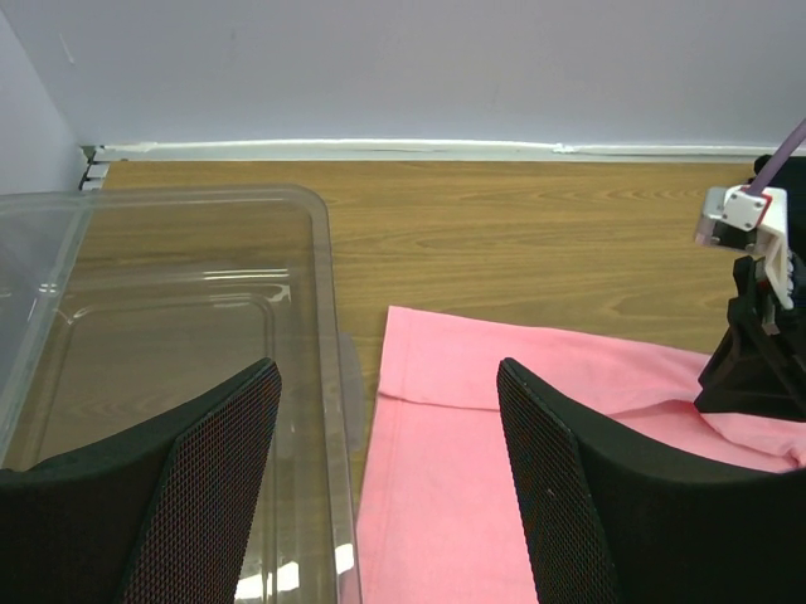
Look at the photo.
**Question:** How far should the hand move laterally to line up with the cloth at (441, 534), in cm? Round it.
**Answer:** Something like 3 centimetres to the right.

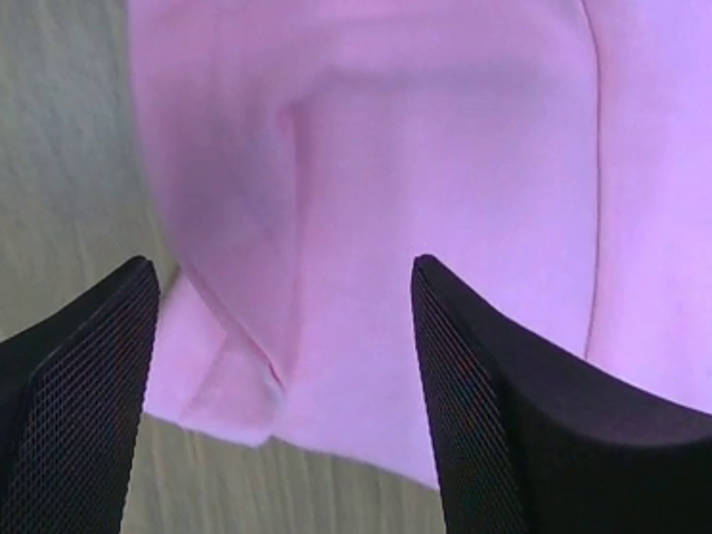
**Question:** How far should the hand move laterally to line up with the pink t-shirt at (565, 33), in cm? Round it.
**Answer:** Something like 6 centimetres to the right.

